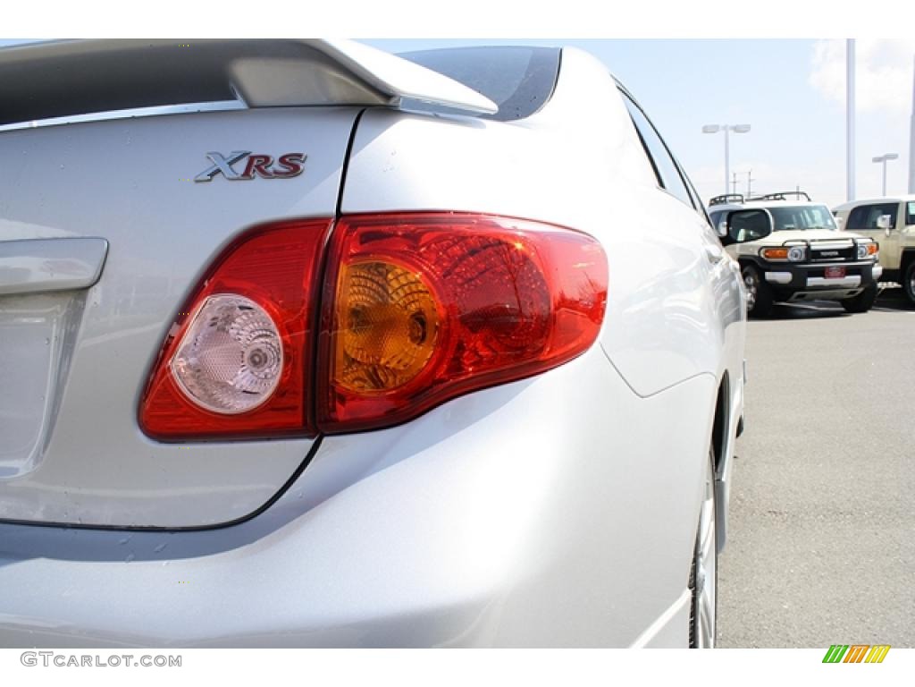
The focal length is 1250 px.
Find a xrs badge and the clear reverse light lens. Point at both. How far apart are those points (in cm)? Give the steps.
Xrs badge: at (253, 165), depth ≈ 123.1 cm
Clear reverse light lens: at (229, 355), depth ≈ 123.8 cm
Difference in the image plane ≈ 18.8 cm
Depth difference = 123.8 − 123.1 = 0.7 cm
Total distance = √(difference in the image plane² + depth difference²) = √(18.8² + 0.7²) = 18.8 cm
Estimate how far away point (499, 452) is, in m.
1.19
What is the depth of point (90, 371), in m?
1.24
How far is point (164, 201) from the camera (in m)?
1.23
